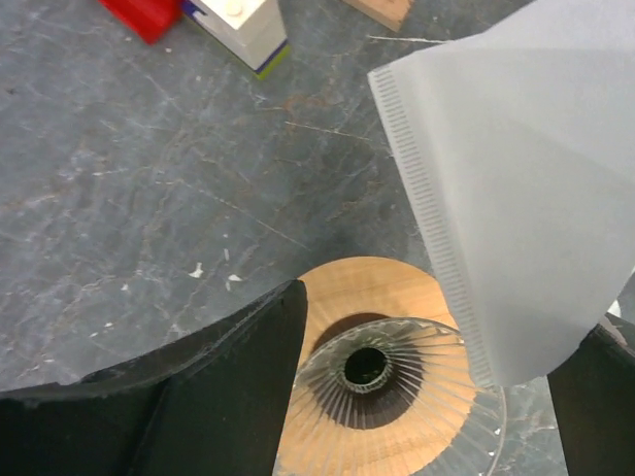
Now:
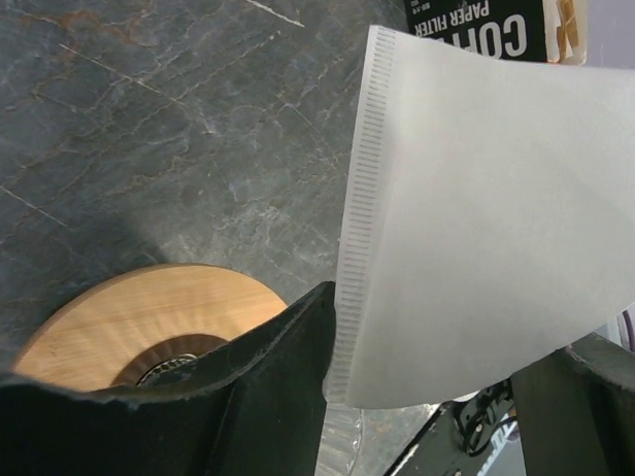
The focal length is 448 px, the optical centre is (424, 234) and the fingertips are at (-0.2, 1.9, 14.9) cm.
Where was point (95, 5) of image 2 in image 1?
[301, 87]
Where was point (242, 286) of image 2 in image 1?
[398, 272]
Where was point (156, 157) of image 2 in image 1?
[355, 185]
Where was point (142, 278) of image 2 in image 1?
[322, 269]
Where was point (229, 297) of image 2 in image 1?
[389, 281]
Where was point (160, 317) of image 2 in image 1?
[338, 300]
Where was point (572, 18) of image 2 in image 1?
out of view
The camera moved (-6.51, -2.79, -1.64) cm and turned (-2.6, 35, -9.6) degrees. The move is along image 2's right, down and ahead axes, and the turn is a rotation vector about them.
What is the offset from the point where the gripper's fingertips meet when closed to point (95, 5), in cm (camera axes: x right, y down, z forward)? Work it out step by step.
Match in image 1: (301, 87)
Lens distortion: small
Corrected for the turn = (301, 87) rotated by (2.6, -35, 9.6) degrees = (-71, -73)
Disparity in x = -71 − 95 = -166 px
Pixels from centre = -71 − 424 = -495 px
Depth = (focal length × move right − pixels from centre × move ahead) ÷ disparity = (448 × (-6.51) − (-495) × (-1.64)) ÷ (-166) = (-2916.48 − 811.8) ÷ (-166) = -3728.28 ÷ (-166) = 22.5 cm
Right of the camera ≈ -16.8 cm
Down from the camera ≈ -11.7 cm
From the fingertips = (right, down, depth) − fingertips = (-16.8, -11.7, 22.5) − (-0.2, 1.9, 14.9) = (-16.6, -13.6, 7.6) cm
Would closing now pinch that exact spot? no
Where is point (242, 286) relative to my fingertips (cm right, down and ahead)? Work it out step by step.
Match in image 1: (398, 272)
Lens distortion: small
Corrected for the turn = (398, 272) rotated by (2.6, -35, 9.6) degrees = (65, 225)
Disparity in x = 65 − 242 = -177 px
Pixels from centre = 65 − 424 = -359 px
Depth = (focal length × move right − pixels from centre × move ahead) ÷ disparity = (448 × (-6.51) − (-359) × (-1.64)) ÷ (-177) = (-2916.48 − 588.76) ÷ (-177) = -3505.24 ÷ (-177) = 19.8 cm
Right of the camera = (x − centre x) × depth ÷ focal length = (242 − 424) × 19.8 ÷ 448 = -8.0 cm
Down from the camera = (y − centre y) × depth ÷ focal length = (286 − 234) × 19.8 ÷ 448 = 2.3 cm
From the fingertips = (right, down, depth) − fingertips = (-8.0, 2.3, 19.8) − (-0.2, 1.9, 14.9) = (-7.8, 0.4, 4.9) cm
Would closing now pinch that exact spot? no
